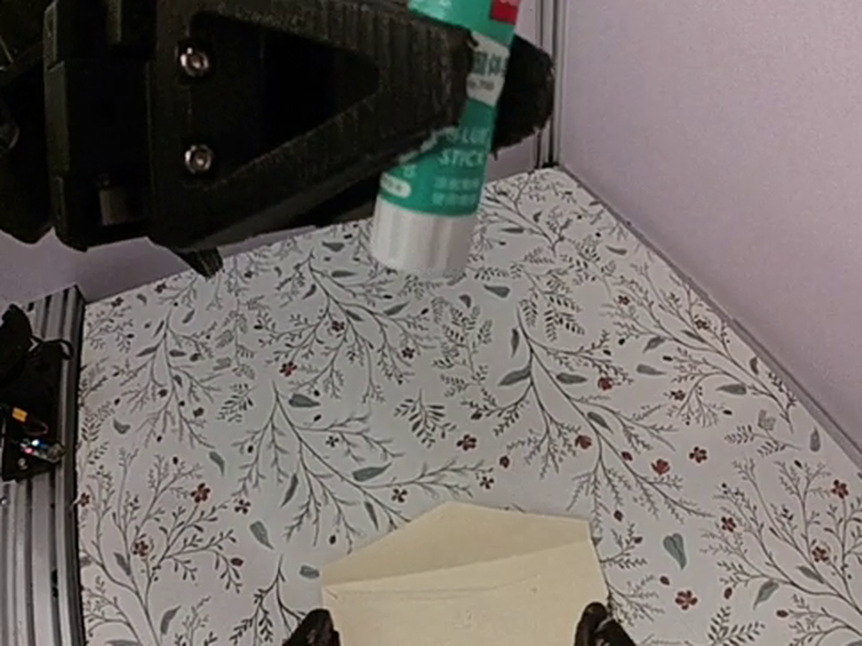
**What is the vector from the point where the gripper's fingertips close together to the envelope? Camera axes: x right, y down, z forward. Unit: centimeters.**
(0.7, 16.6, 33.3)

